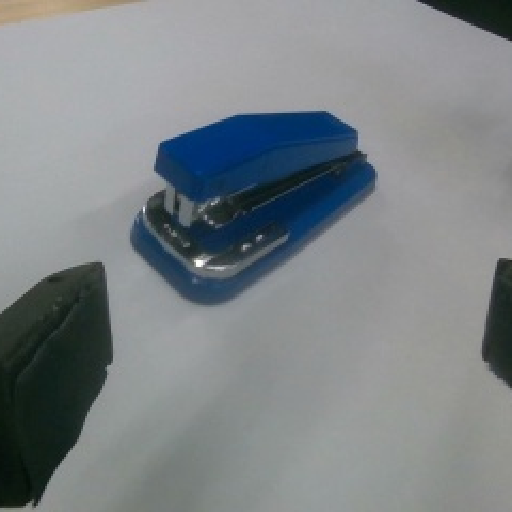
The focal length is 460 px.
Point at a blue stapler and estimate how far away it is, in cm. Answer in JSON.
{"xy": [265, 173], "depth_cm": 18.5}
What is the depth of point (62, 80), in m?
0.282
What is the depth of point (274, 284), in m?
0.199
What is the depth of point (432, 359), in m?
0.186
